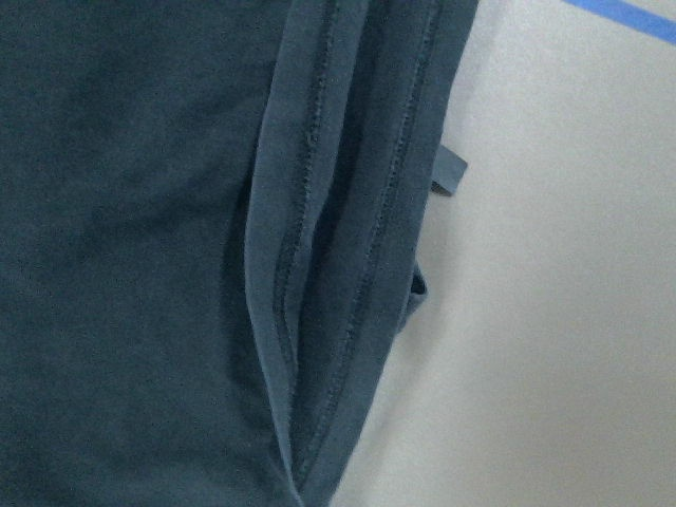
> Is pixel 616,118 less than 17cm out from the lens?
nope
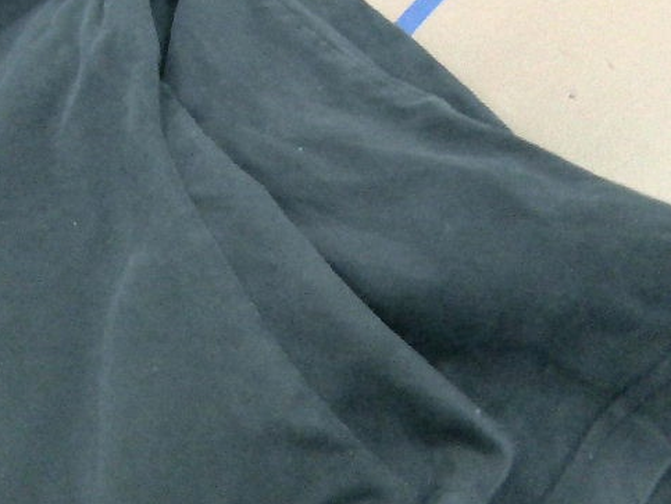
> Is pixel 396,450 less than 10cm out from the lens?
nope
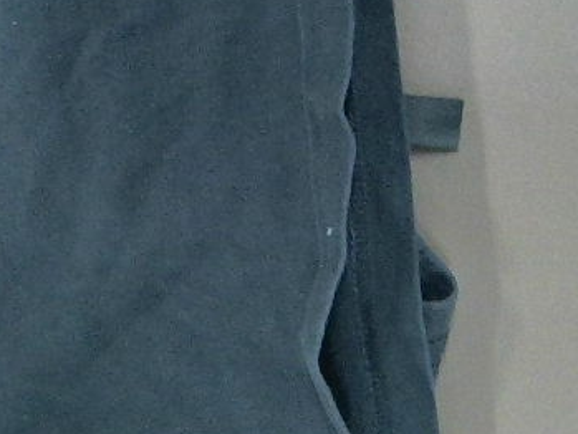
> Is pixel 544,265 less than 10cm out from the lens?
nope
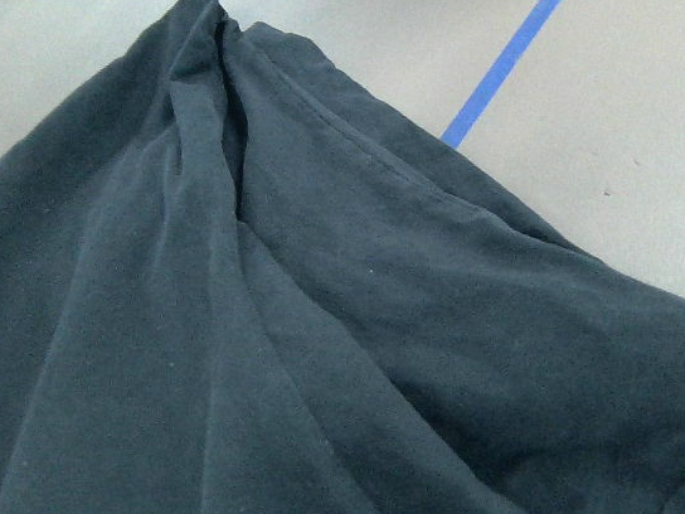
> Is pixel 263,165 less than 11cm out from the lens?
nope
